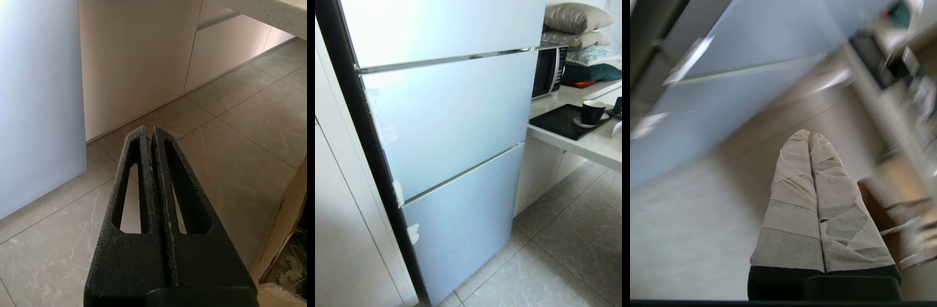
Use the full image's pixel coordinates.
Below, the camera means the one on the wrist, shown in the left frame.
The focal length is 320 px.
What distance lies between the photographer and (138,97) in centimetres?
136.2

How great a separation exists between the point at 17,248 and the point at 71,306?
0.902ft

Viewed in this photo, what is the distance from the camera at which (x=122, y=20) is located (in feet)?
3.44

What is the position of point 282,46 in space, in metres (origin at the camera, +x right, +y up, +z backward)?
(0.849, 0.715, -2.180)

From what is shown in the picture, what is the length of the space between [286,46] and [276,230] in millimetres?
1641

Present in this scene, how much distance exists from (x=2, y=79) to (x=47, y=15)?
0.20 m

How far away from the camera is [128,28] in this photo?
1.09m

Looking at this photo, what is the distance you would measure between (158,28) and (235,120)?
649 mm

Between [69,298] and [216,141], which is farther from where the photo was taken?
[216,141]

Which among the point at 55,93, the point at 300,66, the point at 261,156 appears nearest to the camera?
the point at 55,93

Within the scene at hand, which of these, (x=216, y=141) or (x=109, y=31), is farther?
(x=216, y=141)

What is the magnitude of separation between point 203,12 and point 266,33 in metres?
0.66

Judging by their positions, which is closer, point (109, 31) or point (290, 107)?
point (109, 31)

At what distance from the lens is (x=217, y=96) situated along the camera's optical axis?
174.3 cm

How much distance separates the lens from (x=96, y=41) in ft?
3.35

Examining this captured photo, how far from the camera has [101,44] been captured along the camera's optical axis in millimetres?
1047

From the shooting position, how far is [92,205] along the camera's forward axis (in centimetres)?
119.4

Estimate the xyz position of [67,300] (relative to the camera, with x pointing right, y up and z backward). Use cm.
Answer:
(-26.4, -45.0, -95.5)

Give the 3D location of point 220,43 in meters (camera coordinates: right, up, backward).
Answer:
(0.318, 0.534, -1.557)

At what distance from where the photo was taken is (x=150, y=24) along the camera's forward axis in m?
1.16

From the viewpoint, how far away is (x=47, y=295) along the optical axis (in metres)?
0.96

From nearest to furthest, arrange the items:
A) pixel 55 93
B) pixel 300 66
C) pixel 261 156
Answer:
pixel 55 93 < pixel 261 156 < pixel 300 66

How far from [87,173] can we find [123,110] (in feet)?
1.00
